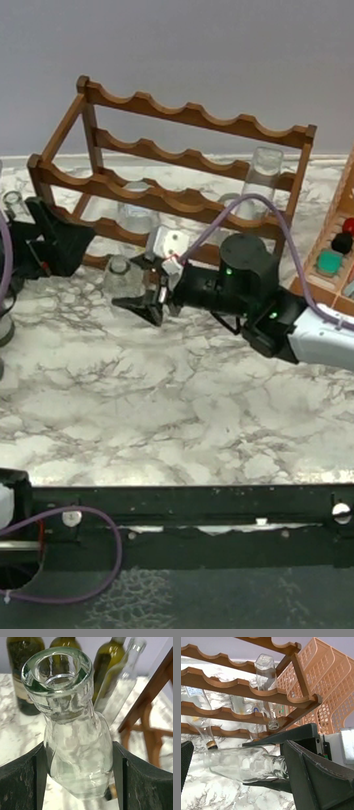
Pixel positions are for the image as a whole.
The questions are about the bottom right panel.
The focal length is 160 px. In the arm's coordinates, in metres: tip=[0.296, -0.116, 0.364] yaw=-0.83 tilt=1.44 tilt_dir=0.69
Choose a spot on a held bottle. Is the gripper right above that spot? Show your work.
Held bottle: at (242, 762)
Where the gripper would land: (190, 794)
Offset right in the image ~ 0.044 m
Offset up in the image ~ 0.017 m
Image right, in the arm's axes = (cos(yaw), sin(yaw)) = (cos(-0.83), sin(-0.83)) = (0.675, -0.738)
Image up, in the arm's axes = (-sin(yaw), cos(yaw)) = (0.738, 0.675)
Move = offset right * image right + offset up * image up = 0.044 * (0.675, -0.738) + 0.017 * (0.738, 0.675) = (0.042, -0.021) m
New position = tip + move = (0.296, -0.116) + (0.042, -0.021) = (0.338, -0.137) m
Length of the move = sqrt(0.042**2 + (-0.021)**2) = 0.047 m
Lined up (within 0.02 m)? 0.047 >= 0.02, so no
